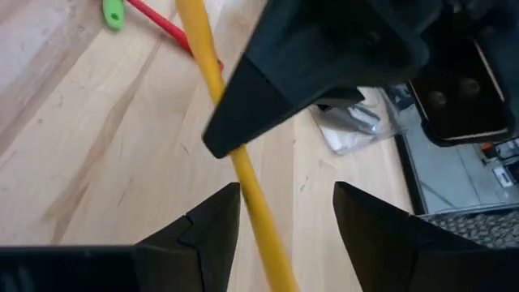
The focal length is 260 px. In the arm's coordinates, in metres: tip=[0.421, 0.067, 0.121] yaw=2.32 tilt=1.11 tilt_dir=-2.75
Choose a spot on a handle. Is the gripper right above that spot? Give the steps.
Handle: at (235, 162)
Going straight down, the gripper lands at: (174, 254)
Gap right in the image ≈ -0.022 m (as if seen from straight overhead; perspective puts the point's pixel right of the landing spot)
Gap up in the image ≈ 0.010 m
Image right, in the arm's axes = (cos(yaw), sin(yaw)) = (cos(2.32), sin(2.32)) = (-0.681, 0.732)
Image up, in the arm's axes = (-sin(yaw), cos(yaw)) = (-0.732, -0.681)
Move = gap right × image right + gap up × image up = -0.022 × (-0.681, 0.732) + 0.010 × (-0.732, -0.681) = (0.008, -0.023) m
New position = tip + move = (0.421, 0.067) + (0.008, -0.023) = (0.429, 0.044) m
Distance to move = √(0.008² + (-0.023)²) = 0.024 m
Lined up (within 0.02 m)? 0.024 ≥ 0.02, so no
